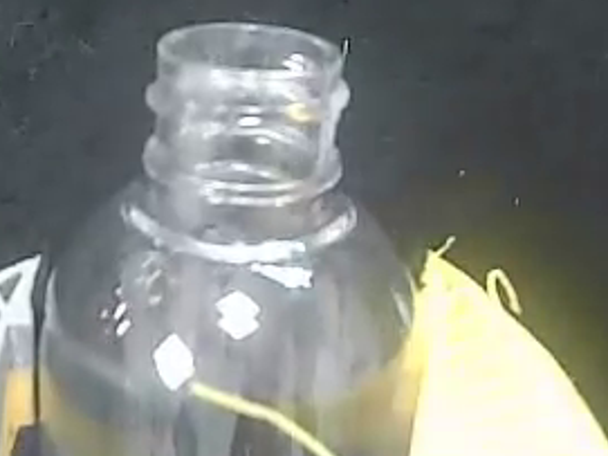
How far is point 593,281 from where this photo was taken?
0.654 feet

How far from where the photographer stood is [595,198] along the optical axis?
0.198 meters

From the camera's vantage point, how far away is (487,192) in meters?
0.199

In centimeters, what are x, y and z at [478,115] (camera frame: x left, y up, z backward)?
(-3.3, 2.1, -19.8)

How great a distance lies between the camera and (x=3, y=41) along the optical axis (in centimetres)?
20.1

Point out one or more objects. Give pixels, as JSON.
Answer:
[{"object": "uncapped bottle", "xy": [245, 106]}]

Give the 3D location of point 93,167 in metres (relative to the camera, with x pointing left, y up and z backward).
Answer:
(0.042, 0.012, -0.202)

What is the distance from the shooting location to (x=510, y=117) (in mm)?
198

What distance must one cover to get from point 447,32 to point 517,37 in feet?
0.042

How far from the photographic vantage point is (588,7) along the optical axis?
0.643 ft

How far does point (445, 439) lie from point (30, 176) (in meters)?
0.124

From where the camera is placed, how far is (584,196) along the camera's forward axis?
19.8 centimetres

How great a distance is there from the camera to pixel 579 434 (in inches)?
4.11
